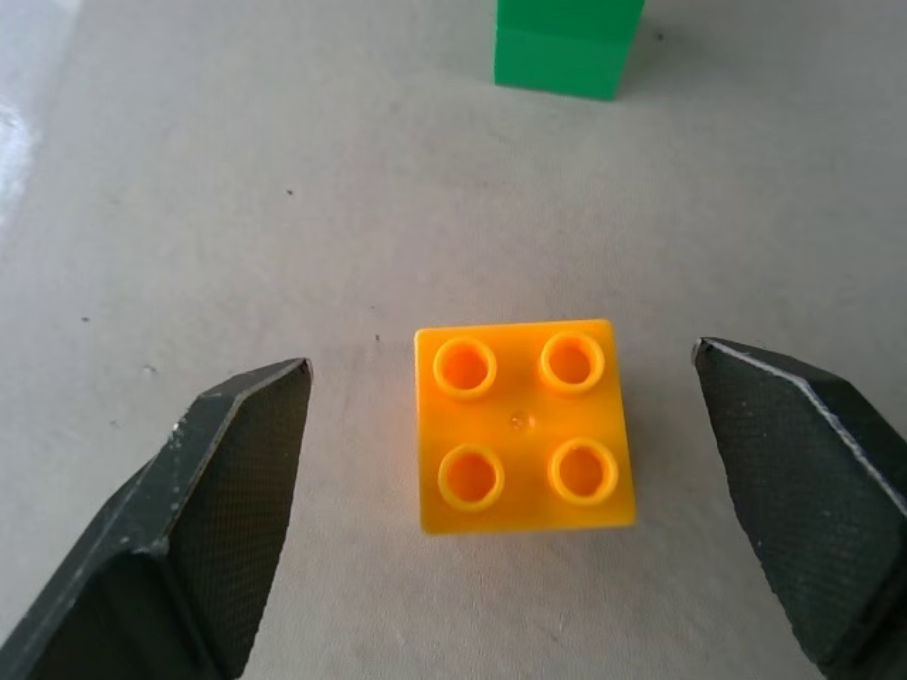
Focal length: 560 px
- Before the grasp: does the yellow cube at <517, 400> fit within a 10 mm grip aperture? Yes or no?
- no
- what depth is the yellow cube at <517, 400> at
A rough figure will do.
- 9 cm
